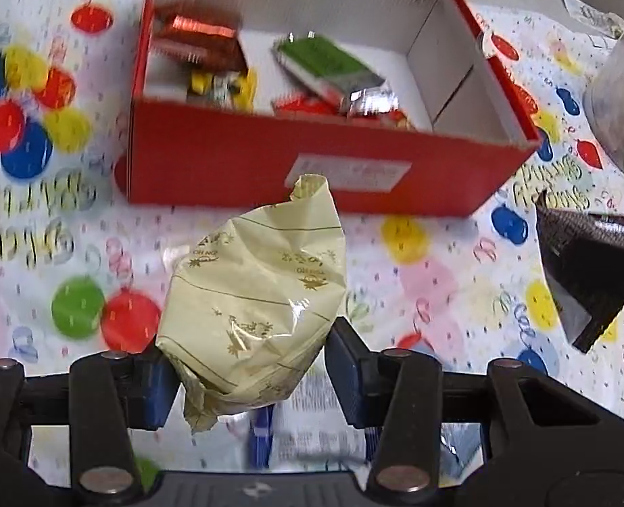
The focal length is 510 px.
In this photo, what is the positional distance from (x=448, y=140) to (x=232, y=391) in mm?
238

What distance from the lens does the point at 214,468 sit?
274mm

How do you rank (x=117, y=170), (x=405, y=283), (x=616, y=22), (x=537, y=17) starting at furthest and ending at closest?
1. (x=616, y=22)
2. (x=537, y=17)
3. (x=405, y=283)
4. (x=117, y=170)

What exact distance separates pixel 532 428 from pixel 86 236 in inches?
11.91

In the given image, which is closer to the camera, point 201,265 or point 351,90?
point 201,265

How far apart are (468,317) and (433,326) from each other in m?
0.034

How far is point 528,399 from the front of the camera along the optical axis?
0.092 m

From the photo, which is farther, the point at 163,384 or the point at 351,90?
the point at 351,90

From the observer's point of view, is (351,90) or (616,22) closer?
(351,90)

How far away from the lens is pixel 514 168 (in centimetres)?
36.0

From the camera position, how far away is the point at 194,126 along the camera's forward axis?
266 mm

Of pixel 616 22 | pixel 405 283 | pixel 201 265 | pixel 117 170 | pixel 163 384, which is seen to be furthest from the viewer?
pixel 616 22

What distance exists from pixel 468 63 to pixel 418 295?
8.17 inches

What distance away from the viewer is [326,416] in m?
0.295

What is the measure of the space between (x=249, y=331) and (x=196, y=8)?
13.31 inches

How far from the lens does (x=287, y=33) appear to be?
46.3cm

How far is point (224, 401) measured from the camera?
0.127m

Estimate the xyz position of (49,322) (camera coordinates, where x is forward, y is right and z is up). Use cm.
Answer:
(27.8, -15.9, -4.5)

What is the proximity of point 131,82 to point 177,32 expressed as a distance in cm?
6.1

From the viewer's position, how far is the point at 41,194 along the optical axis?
31.4 cm

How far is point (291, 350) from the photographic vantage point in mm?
133

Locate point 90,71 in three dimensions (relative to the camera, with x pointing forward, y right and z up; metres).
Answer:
(0.374, -0.183, 0.150)

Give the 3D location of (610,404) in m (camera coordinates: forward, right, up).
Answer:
(0.386, 0.272, -0.140)
